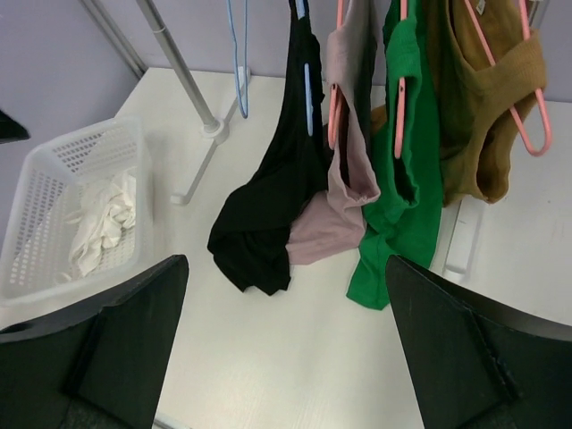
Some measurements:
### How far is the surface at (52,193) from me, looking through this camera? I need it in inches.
28.5 in

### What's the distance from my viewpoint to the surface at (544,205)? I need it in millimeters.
541 mm

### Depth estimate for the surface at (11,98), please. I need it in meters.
0.698 m

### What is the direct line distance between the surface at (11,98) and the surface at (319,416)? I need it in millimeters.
822 mm

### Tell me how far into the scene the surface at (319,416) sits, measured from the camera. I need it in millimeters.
476 mm

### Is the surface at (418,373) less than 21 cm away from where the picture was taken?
yes

